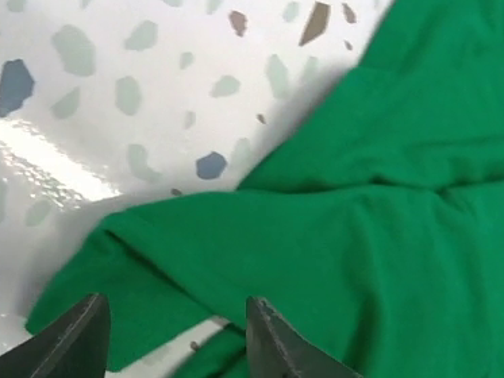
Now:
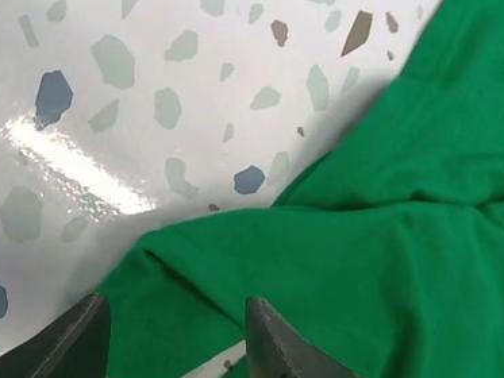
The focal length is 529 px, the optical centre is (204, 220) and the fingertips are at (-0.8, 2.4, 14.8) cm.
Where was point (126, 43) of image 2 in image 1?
[86, 33]
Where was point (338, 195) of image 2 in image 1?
[298, 179]
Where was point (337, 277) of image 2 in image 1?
[297, 258]
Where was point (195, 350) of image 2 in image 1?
[158, 329]
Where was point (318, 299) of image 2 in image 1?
[279, 279]
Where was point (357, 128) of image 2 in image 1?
[316, 115]
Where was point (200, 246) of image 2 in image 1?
[162, 228]
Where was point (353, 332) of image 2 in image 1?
[315, 313]
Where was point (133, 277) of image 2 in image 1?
[96, 259]
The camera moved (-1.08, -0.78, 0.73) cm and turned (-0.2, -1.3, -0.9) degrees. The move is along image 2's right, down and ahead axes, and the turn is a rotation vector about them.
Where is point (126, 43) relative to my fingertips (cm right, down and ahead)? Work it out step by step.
Same point in image 1: (86, 33)
Lens distortion: small
Without the rotation = (86, 33) rotated by (0.2, 1.3, 0.9) degrees = (101, 30)
Parallax in x = 101 - 126 = -25 px
Pixels from centre = 101 - 204 = -103 px
Depth = (focal length * move right - pixels from centre * move ahead) / parallax = (529 * (-1.08) - (-103) * 0.73) / (-25) = (-571.32 - (-75.19)) / (-25) = -496.13 / (-25) = 19.8 cm
Right of the camera = (x - centre x) * depth / focal length = (126 - 204) * 19.8 / 529 = -2.9 cm
Down from the camera = (y - centre y) * depth / focal length = (43 - 220) * 19.8 / 529 = -6.6 cm
Offset = (right, down, depth) - fingertips = (-2.9, -6.6, 19.8) - (-0.8, 2.4, 14.8) = (-2.1, -9.0, 5.0) cm
Would closing now pinch that exact spot? no
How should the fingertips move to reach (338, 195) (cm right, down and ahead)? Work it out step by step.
Same point in image 1: (298, 179)
Lens distortion: small
Without the rotation = (298, 179) rotated by (0.2, 1.3, 0.9) degrees = (311, 179)
Parallax in x = 311 - 338 = -27 px
Pixels from centre = 311 - 204 = 107 px
Depth = (focal length * move right - pixels from centre * move ahead) / parallax = (529 * (-1.08) - 107 * 0.73) / (-27) = (-571.32 - 78.11) / (-27) = -649.43 / (-27) = 24.1 cm
Right of the camera = (x - centre x) * depth / focal length = (338 - 204) * 24.1 / 529 = 6.1 cm
Down from the camera = (y - centre y) * depth / focal length = (195 - 220) * 24.1 / 529 = -1.1 cm
Offset = (right, down, depth) - fingertips = (6.1, -1.1, 24.1) - (-0.8, 2.4, 14.8) = (6.9, -3.5, 9.3) cm
Would closing now pinch that exact spot? no
